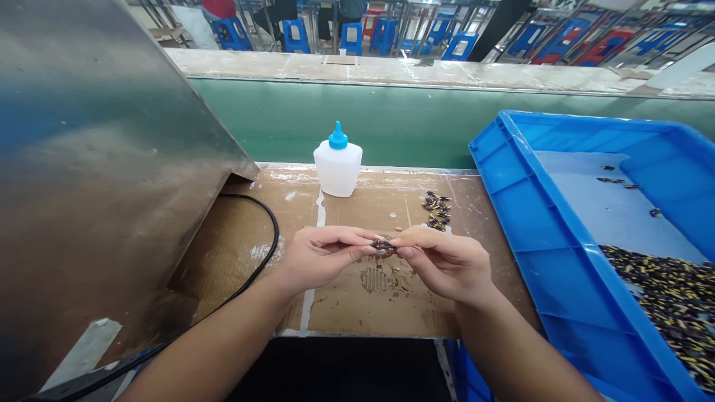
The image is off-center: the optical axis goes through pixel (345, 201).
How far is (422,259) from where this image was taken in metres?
0.18

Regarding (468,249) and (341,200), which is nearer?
(468,249)

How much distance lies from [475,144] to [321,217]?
0.47 m

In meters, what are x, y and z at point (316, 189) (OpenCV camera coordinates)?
(-0.068, -0.038, 0.403)

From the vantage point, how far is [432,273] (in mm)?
182

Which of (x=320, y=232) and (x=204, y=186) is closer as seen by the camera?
(x=320, y=232)

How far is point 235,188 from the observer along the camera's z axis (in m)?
0.40

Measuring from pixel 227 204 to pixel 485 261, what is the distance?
0.45 meters

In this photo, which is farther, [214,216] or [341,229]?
[214,216]

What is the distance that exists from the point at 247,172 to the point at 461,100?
85.0cm

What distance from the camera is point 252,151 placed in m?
0.50

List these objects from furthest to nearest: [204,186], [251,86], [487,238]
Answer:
[251,86] > [487,238] > [204,186]

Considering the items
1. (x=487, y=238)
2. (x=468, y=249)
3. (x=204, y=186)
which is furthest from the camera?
(x=487, y=238)

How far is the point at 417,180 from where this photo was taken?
0.43 meters

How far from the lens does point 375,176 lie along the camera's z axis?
43.2cm

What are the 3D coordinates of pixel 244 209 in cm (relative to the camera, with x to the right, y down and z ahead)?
(-21.4, 1.9, 36.8)

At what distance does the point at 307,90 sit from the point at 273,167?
20.63 inches

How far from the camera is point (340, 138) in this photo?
0.786ft

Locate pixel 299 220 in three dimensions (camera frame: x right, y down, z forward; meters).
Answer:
(-0.097, 0.051, 0.359)

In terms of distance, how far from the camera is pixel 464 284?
0.578 feet

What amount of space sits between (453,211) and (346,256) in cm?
30.3

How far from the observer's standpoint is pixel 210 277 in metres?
0.30

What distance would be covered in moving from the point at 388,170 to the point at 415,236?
0.31 m
